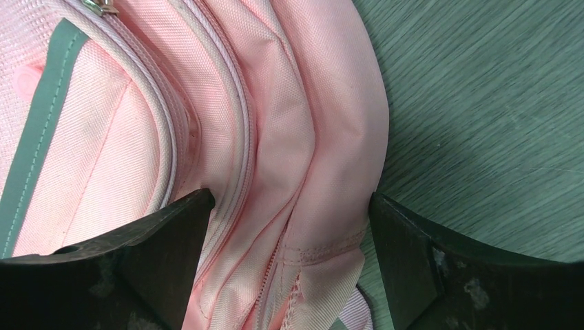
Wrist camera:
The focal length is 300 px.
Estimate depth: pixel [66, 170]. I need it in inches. 6.5 in
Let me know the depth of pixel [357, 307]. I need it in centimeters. 17.0 cm
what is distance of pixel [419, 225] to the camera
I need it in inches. 3.9 in
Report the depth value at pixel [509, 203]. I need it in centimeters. 13.1 cm
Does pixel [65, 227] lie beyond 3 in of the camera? Yes
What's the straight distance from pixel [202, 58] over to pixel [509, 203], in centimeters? 15.1 cm
